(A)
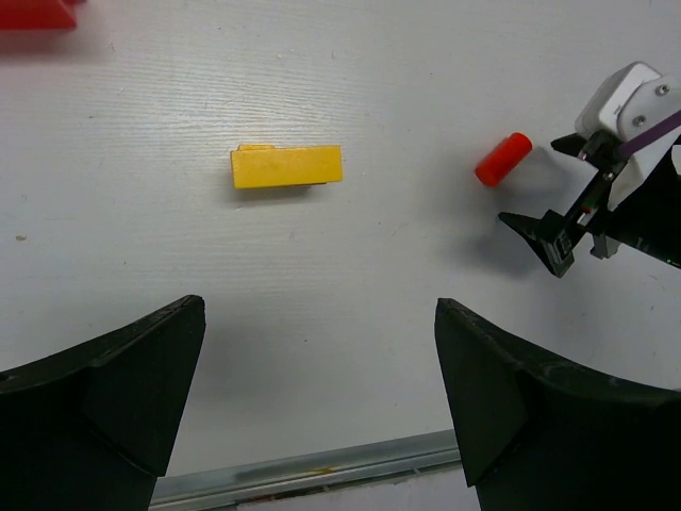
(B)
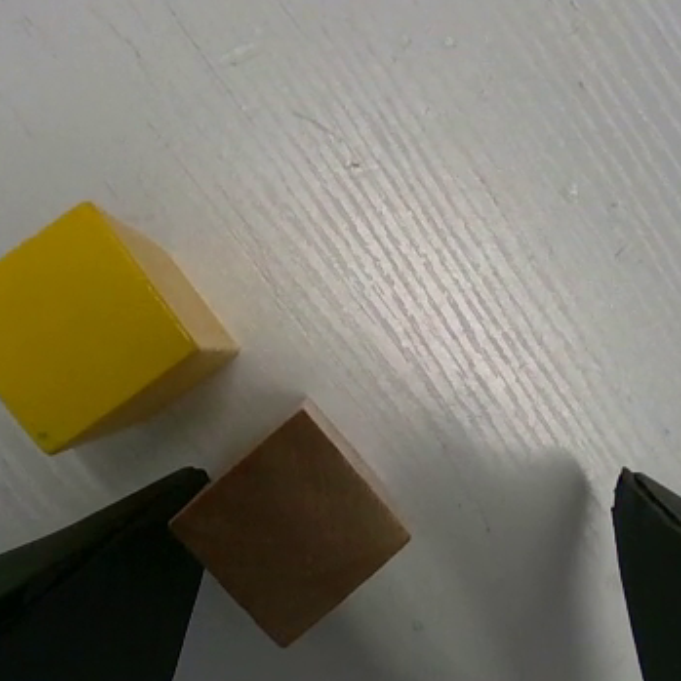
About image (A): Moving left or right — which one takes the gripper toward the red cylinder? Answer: right
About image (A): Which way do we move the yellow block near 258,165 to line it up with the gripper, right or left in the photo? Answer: right
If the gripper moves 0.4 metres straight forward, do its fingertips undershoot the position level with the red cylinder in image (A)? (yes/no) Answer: no
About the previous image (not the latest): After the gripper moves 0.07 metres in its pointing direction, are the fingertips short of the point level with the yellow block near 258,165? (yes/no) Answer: yes
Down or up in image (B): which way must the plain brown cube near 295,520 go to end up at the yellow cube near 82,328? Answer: up
